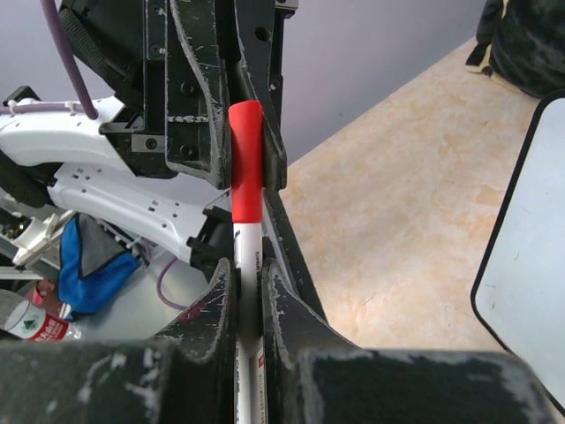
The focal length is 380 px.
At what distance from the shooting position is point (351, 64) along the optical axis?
0.704 m

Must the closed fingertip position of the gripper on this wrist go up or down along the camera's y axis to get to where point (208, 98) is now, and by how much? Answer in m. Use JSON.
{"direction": "up", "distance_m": 0.064}

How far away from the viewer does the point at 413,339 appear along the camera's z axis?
0.403 meters

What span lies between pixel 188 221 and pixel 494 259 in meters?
0.335

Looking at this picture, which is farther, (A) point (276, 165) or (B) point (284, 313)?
(A) point (276, 165)

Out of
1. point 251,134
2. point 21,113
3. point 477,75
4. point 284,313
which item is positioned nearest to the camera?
point 284,313

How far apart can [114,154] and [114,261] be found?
530mm

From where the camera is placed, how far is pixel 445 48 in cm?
71.8

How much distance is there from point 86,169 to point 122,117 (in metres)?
0.175

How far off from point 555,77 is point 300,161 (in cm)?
41.0

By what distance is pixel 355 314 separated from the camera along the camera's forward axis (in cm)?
46.0

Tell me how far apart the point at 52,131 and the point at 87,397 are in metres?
0.410

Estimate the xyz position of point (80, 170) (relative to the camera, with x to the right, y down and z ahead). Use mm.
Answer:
(-255, -52, 469)

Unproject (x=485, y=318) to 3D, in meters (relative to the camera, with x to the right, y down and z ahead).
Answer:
(0.184, 0.096, 0.351)

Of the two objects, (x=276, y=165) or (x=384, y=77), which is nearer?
(x=276, y=165)

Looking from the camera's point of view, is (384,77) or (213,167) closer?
(213,167)

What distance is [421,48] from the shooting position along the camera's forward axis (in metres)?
0.711

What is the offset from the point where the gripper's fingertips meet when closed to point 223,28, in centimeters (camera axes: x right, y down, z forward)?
(-1.6, -10.4, 2.2)

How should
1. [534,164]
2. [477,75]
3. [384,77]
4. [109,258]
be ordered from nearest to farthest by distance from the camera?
[534,164], [477,75], [384,77], [109,258]

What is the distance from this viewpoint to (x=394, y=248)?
1.610 feet

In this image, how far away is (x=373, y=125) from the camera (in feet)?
2.243

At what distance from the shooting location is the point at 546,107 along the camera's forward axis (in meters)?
0.265

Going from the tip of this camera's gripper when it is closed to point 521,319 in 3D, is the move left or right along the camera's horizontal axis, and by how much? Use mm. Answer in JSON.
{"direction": "right", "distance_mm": 202}

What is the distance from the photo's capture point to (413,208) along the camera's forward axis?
516 millimetres

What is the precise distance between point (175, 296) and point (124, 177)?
27.5 centimetres

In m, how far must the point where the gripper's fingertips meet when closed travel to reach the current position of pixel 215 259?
0.322

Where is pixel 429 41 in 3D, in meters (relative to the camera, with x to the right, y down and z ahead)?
(0.268, -0.310, 0.707)
